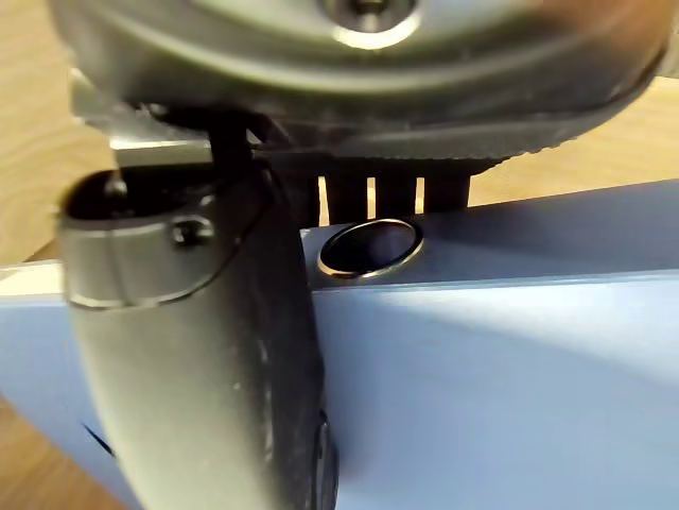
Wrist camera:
camera to point (437, 340) distance pls
74 millimeters.

Find the distance between point (446, 472) and the camera.
98 millimeters.

Let me know whether point (350, 149) is farther from the camera than 30 millimeters.
Yep.

From where this photo was taken, how far away is point (595, 225)?
77 millimeters.

